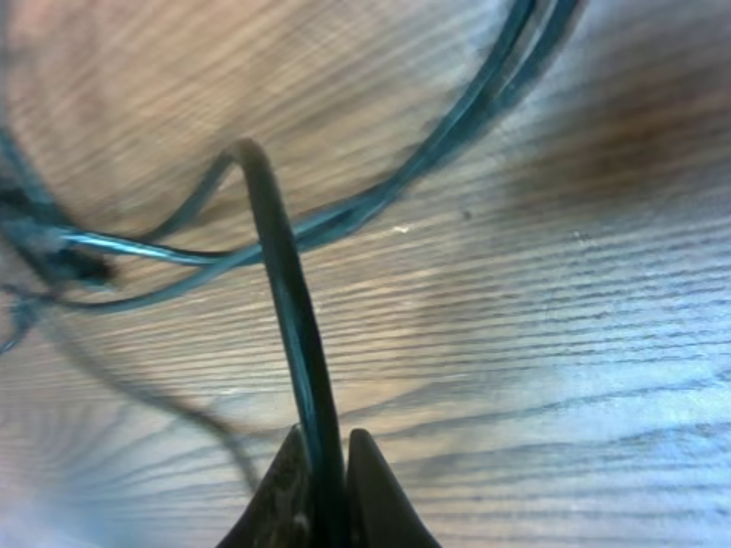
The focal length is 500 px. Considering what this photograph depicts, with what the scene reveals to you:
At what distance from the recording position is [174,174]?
0.520 feet

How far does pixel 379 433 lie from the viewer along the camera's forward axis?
0.163 metres

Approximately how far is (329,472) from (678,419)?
3.49 inches

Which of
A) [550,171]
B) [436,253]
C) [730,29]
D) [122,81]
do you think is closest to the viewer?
[730,29]

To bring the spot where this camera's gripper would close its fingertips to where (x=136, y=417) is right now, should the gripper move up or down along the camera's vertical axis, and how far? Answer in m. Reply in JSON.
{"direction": "down", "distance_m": 0.038}

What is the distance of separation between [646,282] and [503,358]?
3.9cm

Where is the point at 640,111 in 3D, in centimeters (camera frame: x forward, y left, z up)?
(9.4, -5.2, 3.1)

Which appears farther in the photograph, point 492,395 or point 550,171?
point 492,395

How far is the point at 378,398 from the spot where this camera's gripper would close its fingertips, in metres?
0.063

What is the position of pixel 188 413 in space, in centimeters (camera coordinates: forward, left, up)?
(21.5, 7.9, -6.2)

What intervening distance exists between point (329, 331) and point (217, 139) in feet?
0.221

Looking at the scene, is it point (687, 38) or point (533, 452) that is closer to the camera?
point (687, 38)

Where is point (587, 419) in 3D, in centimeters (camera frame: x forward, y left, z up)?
(12.6, -5.5, -3.6)

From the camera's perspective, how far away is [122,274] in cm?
19.6

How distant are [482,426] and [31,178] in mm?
200

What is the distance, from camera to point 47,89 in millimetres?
171

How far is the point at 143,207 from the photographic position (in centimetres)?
17.2

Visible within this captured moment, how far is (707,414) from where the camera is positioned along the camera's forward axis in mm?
112

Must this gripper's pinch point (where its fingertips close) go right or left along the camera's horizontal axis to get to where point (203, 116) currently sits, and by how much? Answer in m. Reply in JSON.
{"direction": "left", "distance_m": 0.043}

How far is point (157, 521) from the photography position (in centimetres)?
28.1

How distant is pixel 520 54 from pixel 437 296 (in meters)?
0.060

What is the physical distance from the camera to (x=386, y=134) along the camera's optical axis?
120mm

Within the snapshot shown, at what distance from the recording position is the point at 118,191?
0.576ft

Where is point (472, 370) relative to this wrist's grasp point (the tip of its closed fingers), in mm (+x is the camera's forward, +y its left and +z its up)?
(41, -34, 8)

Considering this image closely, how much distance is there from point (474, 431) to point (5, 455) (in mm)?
404

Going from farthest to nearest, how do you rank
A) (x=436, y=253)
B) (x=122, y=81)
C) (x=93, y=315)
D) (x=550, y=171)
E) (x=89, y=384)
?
(x=89, y=384)
(x=93, y=315)
(x=122, y=81)
(x=436, y=253)
(x=550, y=171)

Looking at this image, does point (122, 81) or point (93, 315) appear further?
point (93, 315)
